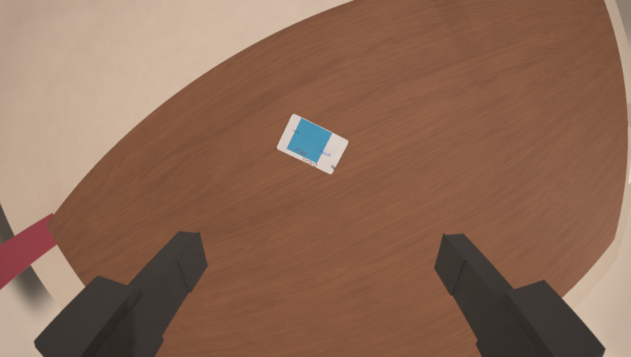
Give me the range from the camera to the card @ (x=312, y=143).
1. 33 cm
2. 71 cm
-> 1.
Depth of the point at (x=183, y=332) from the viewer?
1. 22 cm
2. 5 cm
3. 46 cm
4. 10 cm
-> 3.
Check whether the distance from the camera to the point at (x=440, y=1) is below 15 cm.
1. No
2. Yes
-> 1.
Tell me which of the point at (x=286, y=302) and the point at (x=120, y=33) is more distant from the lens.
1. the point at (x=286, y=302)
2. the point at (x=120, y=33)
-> 2.
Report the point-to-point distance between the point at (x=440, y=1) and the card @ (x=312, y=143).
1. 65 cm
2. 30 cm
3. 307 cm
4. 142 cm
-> 2.
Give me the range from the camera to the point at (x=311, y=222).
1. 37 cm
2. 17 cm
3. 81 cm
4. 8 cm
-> 1.
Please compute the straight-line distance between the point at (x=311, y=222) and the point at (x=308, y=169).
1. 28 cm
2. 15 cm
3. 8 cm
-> 3.
